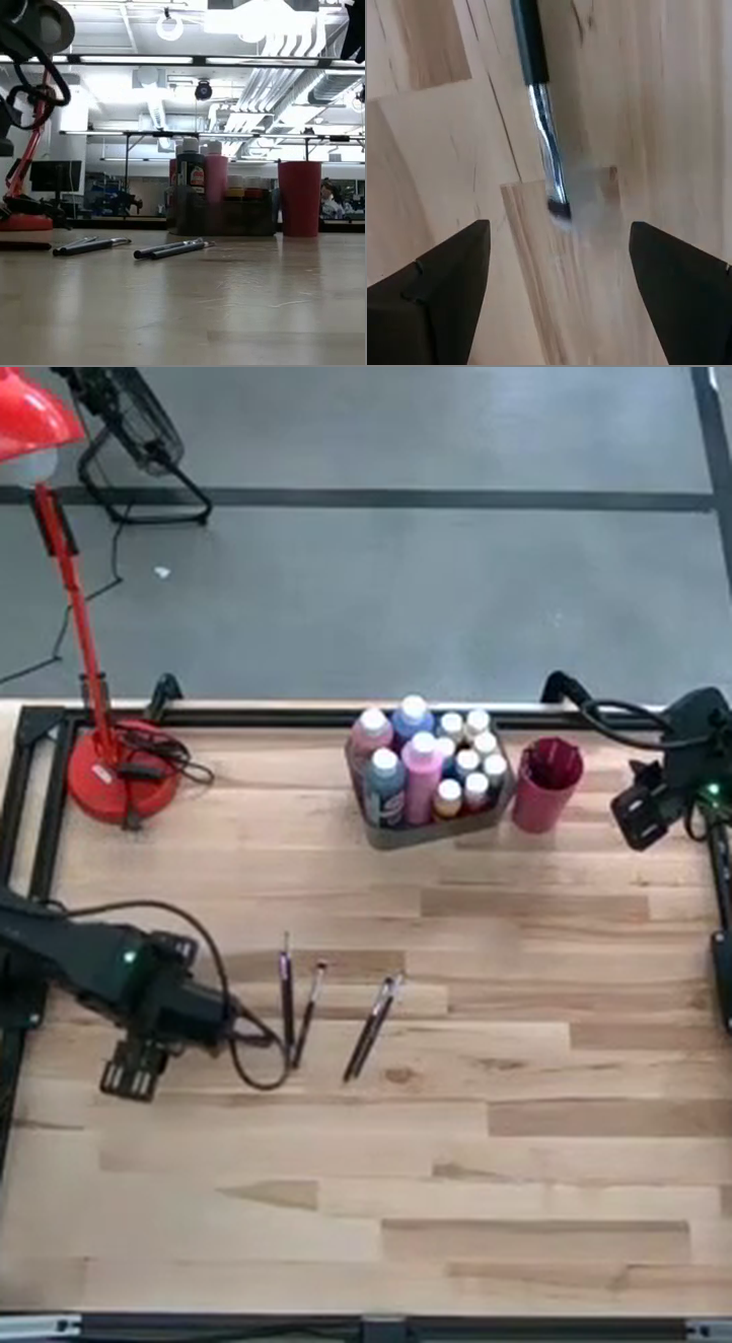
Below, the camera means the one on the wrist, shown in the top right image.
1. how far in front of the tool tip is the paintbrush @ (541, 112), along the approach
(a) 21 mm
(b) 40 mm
(a) 21 mm
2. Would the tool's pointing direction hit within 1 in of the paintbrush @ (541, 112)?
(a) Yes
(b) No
(b) No
